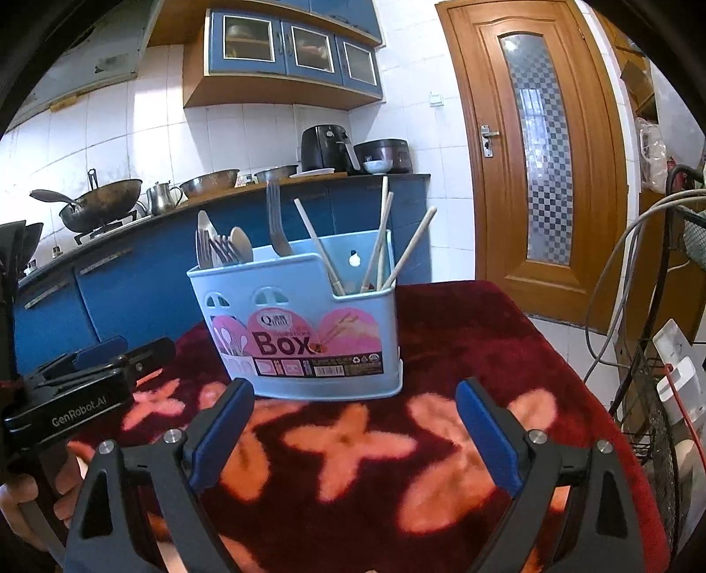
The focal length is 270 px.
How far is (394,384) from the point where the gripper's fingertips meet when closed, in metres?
0.129

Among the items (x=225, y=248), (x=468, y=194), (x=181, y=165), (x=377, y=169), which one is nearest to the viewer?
(x=225, y=248)

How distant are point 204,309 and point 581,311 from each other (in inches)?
64.19

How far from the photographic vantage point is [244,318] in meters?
0.227

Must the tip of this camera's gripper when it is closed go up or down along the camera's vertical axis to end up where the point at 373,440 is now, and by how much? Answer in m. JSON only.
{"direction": "down", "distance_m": 0.069}

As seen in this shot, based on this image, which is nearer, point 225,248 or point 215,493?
point 215,493

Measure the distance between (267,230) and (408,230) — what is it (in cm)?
83.5

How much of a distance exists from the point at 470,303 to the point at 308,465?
33.3cm

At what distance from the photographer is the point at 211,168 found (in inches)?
39.68

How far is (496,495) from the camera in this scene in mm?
123

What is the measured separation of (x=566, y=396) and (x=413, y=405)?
15.4 centimetres

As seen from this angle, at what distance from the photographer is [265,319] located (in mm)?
218

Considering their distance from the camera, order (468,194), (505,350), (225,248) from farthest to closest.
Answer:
(468,194) > (505,350) > (225,248)

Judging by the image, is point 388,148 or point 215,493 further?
point 388,148

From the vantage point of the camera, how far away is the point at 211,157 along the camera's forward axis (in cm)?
99.1

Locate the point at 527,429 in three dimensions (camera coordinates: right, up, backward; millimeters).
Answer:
(143, -101, -172)

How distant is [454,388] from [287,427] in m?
0.157

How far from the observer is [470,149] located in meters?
1.181

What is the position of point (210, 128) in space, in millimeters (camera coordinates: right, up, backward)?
(-676, 840, -935)

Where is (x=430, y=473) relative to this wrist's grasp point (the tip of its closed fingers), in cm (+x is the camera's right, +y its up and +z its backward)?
(5.2, -7.8, -2.6)

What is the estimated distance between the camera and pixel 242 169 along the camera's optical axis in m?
1.130

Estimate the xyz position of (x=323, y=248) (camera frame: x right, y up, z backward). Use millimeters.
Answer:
(-29, 56, -254)

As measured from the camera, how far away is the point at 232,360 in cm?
25.7

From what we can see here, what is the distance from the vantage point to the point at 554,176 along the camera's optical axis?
0.955 meters

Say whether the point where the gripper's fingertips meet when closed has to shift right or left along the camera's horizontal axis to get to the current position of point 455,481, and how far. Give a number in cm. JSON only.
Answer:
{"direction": "right", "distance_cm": 6.6}

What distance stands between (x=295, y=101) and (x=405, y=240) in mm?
1024

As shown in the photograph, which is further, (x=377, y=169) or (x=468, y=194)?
(x=468, y=194)
